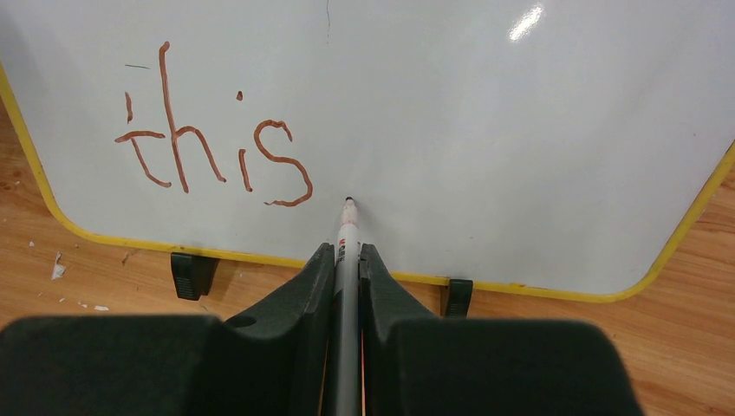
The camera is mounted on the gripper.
- In this photo, does pixel <67, 190> lie less than 5 inches from the point the shot was taken from?
- no
- Is the gap between the camera and pixel <250, 172> smaller than 20 inches?
- yes
- Ranking pixel <303, 342> and pixel <583, 157> by distance from the camera, which comes out farther?
- pixel <583, 157>
- Which would the camera see as farther away: pixel <438, 107> or pixel <58, 192>?
- pixel <58, 192>
